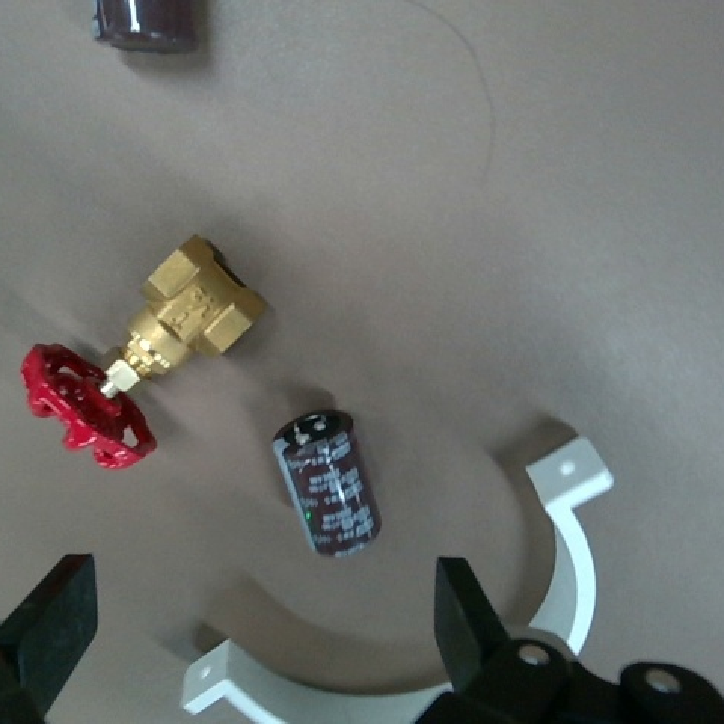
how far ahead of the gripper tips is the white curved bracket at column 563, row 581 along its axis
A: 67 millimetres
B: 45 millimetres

A: 67 millimetres

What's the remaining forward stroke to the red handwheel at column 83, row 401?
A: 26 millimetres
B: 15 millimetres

A: 26 millimetres

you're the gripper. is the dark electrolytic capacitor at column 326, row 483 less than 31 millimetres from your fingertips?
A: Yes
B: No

B: No

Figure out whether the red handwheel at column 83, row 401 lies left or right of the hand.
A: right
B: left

B: left

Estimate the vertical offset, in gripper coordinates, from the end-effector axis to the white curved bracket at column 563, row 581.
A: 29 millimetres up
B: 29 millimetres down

B: 29 millimetres down

